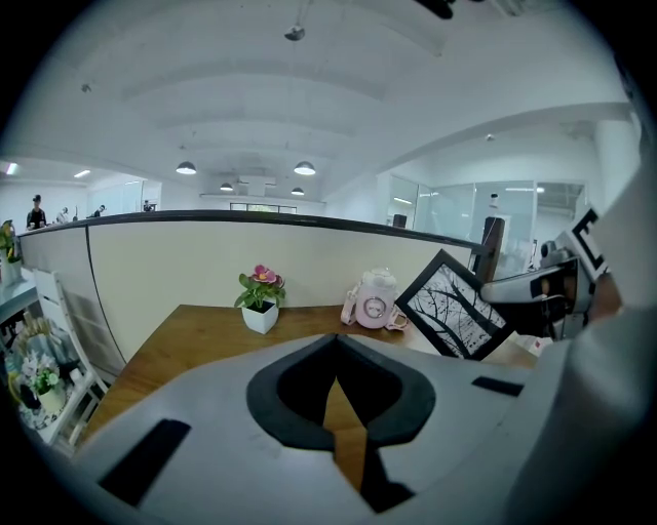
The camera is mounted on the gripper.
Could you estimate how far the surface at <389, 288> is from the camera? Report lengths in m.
about 0.37 metres
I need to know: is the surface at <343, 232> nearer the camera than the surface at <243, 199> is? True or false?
true
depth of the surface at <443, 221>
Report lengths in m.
about 3.18 metres
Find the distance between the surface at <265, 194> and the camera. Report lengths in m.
about 4.94 metres
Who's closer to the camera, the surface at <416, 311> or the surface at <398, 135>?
the surface at <416, 311>
